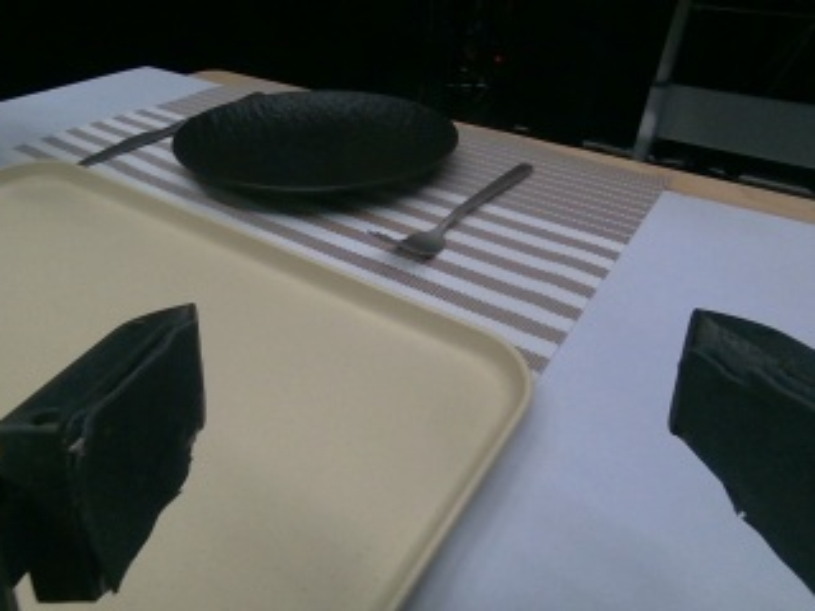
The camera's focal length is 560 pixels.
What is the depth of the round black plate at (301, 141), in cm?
40.0
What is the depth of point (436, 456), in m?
0.200
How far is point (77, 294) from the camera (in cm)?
27.7
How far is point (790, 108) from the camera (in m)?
1.381
